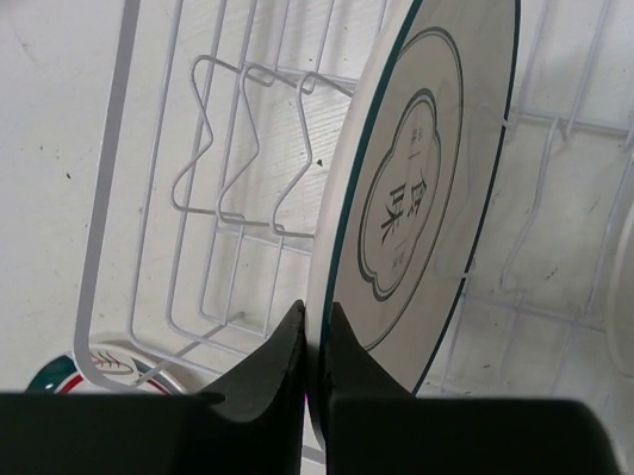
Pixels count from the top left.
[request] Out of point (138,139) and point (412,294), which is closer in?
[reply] Point (412,294)
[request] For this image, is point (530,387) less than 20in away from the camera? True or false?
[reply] True
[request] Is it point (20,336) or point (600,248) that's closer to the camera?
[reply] Point (600,248)
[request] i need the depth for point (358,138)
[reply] 4in
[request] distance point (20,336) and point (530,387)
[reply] 16in
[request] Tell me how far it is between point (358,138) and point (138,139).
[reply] 12in
